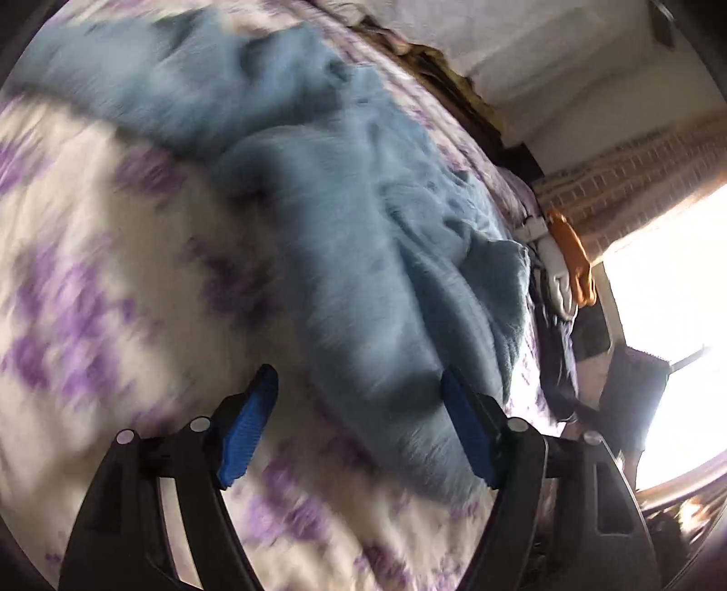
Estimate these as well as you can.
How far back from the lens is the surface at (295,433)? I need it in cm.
The camera is 11.2 cm from the surface at (295,433).
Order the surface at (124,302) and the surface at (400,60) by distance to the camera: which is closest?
Closer: the surface at (124,302)
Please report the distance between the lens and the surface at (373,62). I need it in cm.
About 33.1 cm from the camera.
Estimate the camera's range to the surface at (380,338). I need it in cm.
11.8 cm or so.
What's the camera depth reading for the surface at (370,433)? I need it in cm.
11.3 cm, roughly.
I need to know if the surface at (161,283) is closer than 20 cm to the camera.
Yes
